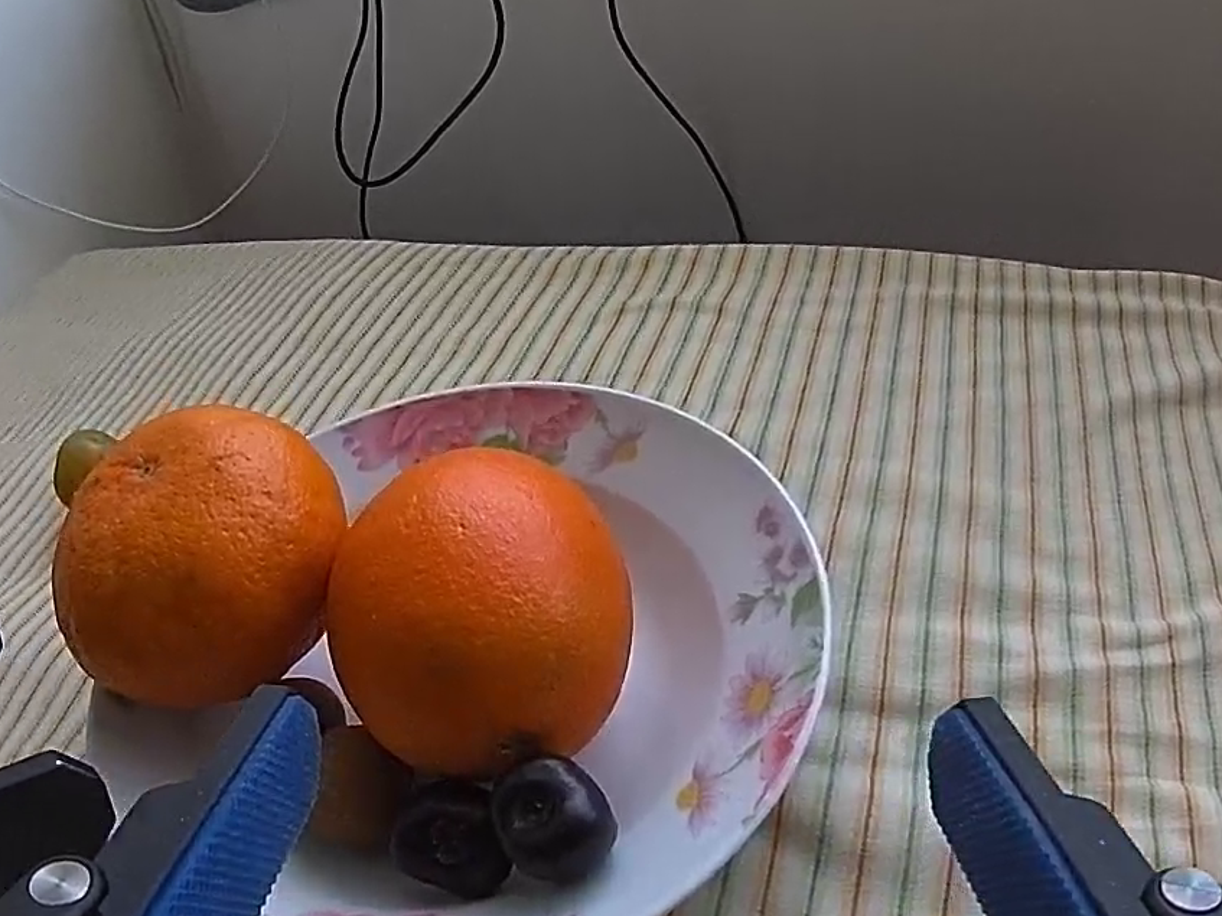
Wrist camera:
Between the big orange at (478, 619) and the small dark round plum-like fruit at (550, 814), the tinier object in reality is the small dark round plum-like fruit.
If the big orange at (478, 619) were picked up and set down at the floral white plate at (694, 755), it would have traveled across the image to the right.
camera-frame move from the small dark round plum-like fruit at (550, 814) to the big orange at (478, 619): 1.3 centimetres left, 3.4 centimetres up and 0.8 centimetres forward
